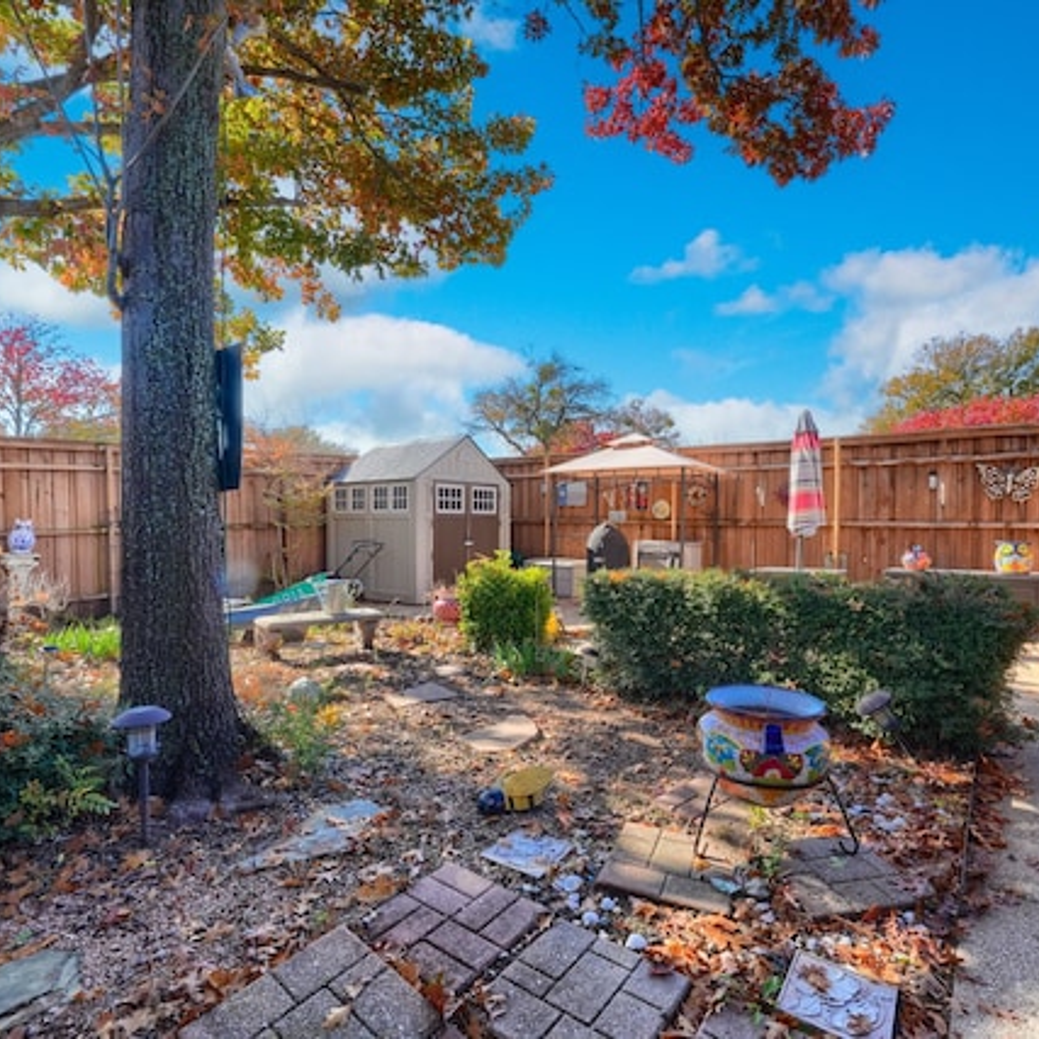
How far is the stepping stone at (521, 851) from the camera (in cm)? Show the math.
Edges: (487, 847), (562, 861)
Physical size ≈ 31.5 cm
Size in pixels = √((562 - 487)² + (861 - 847)²) = 76 px
Focal length ≈ 640 px
Depth = focal length × physical size / size in pixels = 640 × 31.5 / 76 = 265.3 cm
